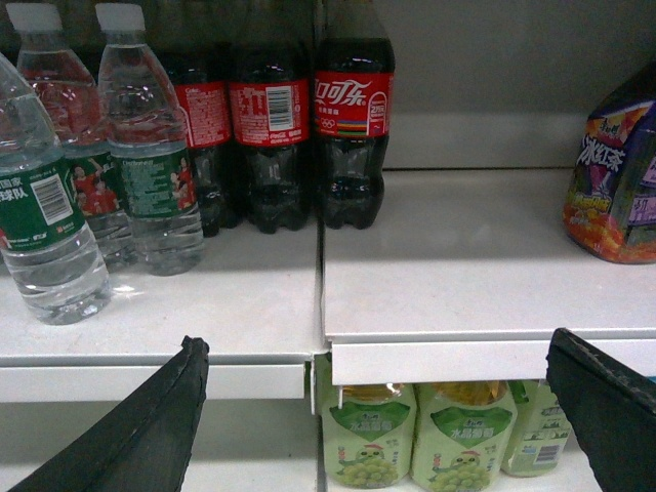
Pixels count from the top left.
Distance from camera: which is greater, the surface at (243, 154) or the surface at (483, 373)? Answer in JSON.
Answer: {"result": "surface at (243, 154)"}
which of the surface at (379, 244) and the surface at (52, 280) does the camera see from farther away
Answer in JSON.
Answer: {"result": "surface at (379, 244)"}
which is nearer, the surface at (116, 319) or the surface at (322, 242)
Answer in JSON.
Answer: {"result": "surface at (116, 319)"}
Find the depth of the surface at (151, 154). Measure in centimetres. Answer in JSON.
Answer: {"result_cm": 32.8}
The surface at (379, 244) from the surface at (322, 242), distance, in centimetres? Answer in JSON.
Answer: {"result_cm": 6.3}
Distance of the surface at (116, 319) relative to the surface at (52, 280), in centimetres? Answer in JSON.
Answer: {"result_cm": 5.5}
